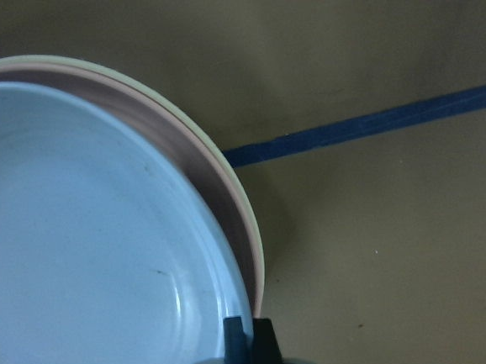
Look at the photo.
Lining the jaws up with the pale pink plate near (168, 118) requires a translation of 3 centimeters left and 9 centimeters up.
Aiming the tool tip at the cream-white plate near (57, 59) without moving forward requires 8 centimeters left and 12 centimeters up.
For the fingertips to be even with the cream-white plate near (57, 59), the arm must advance 1 centimeter.
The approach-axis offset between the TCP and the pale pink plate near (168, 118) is 1 centimeter.
